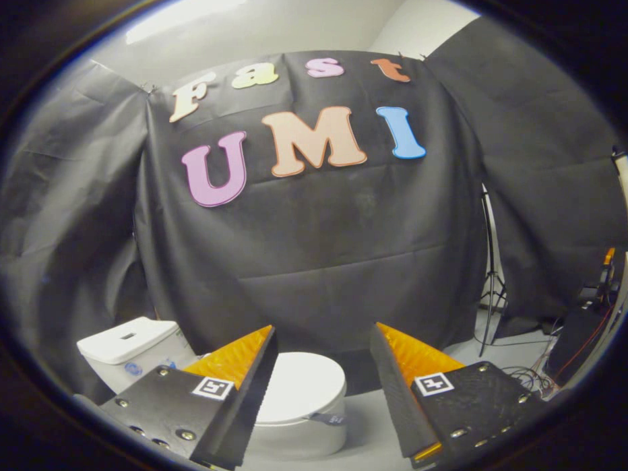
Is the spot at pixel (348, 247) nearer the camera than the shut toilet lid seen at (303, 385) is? no
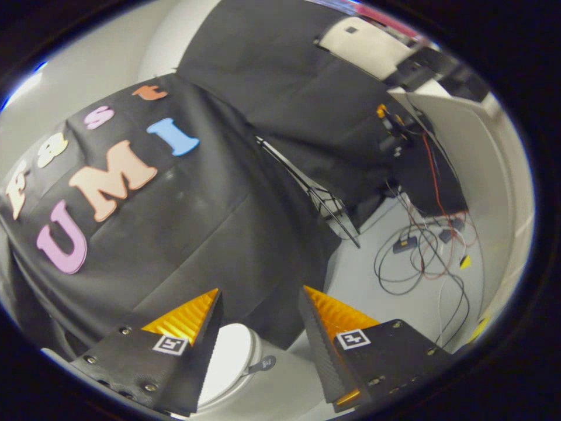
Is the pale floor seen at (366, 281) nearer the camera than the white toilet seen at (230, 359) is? no
